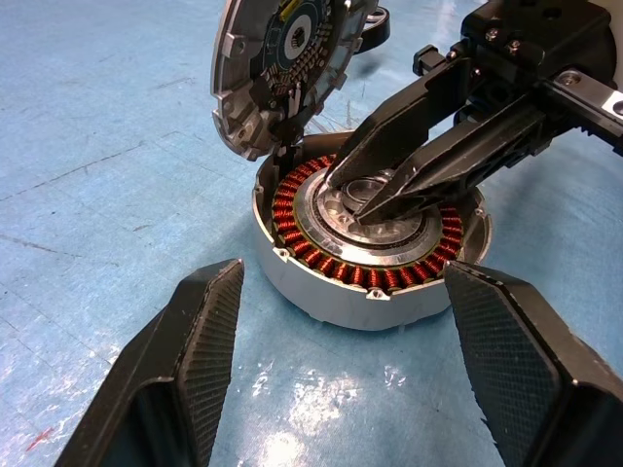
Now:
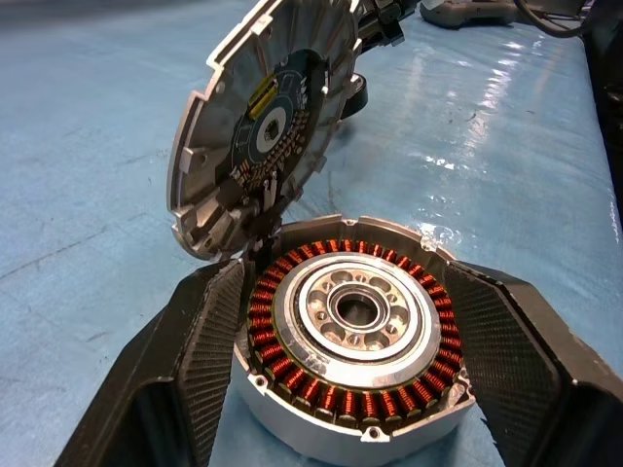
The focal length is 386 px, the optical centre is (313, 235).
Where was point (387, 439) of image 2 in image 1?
[388, 298]
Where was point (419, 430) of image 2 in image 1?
[415, 293]
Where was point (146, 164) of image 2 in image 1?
[176, 89]
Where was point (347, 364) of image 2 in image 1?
[357, 247]
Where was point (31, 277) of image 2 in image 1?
[81, 180]
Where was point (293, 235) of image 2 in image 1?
[313, 146]
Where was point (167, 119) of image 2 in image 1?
[194, 49]
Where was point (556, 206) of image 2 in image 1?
[569, 142]
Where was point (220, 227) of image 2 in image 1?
[251, 122]
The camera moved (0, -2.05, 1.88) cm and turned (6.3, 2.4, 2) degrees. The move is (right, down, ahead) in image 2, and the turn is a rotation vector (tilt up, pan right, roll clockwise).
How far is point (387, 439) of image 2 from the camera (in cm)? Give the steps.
In image 1: (388, 298)
Lens distortion: small
With the camera's turn undone = (388, 298) rotated by (-6.3, -2.4, -2) degrees = (376, 339)
Parallax in y = 339 − 439 = -100 px
Pixels from centre = 339 − 235 = 104 px
Depth = (focal length × move down − pixels from centre × move ahead) ÷ parallax = (386 × (-2.05) − 104 × 1.88) ÷ (-100) = (-791.3 − 195.52) ÷ (-100) = -986.82 ÷ (-100) = 9.9 cm
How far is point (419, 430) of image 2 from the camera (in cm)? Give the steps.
In image 1: (415, 293)
Lens distortion: small
With the camera's turn undone = (415, 293) rotated by (-6.3, -2.4, -2) degrees = (403, 333)
Parallax in y = 333 − 430 = -97 px
Pixels from centre = 333 − 235 = 98 px
Depth = (focal length × move down − pixels from centre × move ahead) ÷ parallax = (386 × (-2.05) − 98 × 1.88) ÷ (-97) = (-791.3 − 184.24) ÷ (-97) = -975.54 ÷ (-97) = 10.1 cm
